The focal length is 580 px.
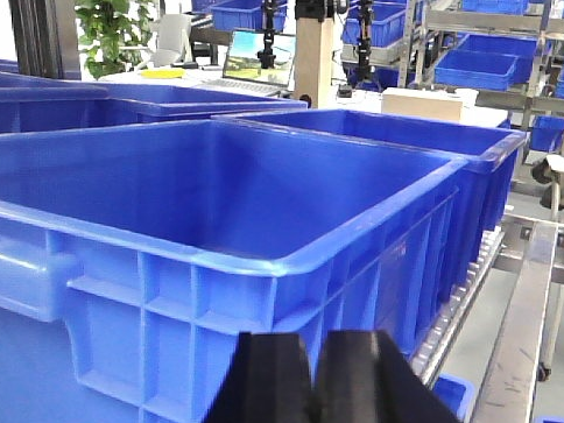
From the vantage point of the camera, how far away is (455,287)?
2.324ft

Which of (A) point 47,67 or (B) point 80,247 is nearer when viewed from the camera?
(B) point 80,247

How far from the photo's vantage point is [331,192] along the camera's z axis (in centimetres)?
63.6

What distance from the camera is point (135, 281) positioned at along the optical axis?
248 mm

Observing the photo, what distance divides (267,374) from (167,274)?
0.498 ft

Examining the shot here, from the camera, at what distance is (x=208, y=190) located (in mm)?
681

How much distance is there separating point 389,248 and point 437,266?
229 millimetres

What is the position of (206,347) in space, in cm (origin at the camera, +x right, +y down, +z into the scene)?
(-3.1, 5.7, 24.5)

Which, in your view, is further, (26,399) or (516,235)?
(516,235)

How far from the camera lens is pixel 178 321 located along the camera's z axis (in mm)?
244

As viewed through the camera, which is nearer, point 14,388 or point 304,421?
point 304,421

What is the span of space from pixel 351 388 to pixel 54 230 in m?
0.193

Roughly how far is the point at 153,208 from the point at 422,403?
534mm

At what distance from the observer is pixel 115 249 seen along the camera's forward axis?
0.808ft

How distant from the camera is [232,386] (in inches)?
3.79

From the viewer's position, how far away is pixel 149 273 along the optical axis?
241 mm

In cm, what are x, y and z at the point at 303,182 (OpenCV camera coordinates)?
(2.4, -3.3, 64.7)
